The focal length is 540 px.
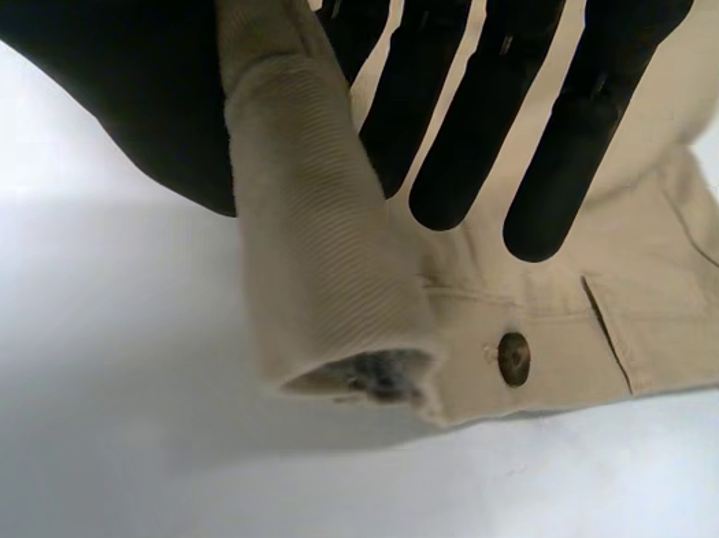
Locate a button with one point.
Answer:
(514,356)

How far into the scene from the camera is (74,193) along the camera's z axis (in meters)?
0.16

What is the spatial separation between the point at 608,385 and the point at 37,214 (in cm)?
23.8

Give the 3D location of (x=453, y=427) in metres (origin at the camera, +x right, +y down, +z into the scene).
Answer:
(0.035, 0.058, 0.200)

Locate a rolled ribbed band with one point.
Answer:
(328,279)

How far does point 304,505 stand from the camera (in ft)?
0.54

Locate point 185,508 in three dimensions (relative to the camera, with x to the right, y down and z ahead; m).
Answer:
(-0.047, 0.065, 0.148)

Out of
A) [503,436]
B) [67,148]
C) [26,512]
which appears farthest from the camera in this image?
[503,436]

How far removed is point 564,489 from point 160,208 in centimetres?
18.7

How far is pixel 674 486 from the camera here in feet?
0.83

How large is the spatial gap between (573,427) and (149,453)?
0.17m

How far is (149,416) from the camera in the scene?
152 millimetres

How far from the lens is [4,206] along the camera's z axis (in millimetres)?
153

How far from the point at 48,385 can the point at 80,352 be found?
0.01 meters

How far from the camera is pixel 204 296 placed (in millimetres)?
170

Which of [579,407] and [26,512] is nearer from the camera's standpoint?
[26,512]

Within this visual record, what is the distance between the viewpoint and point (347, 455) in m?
0.17

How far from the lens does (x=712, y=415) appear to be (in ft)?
0.95
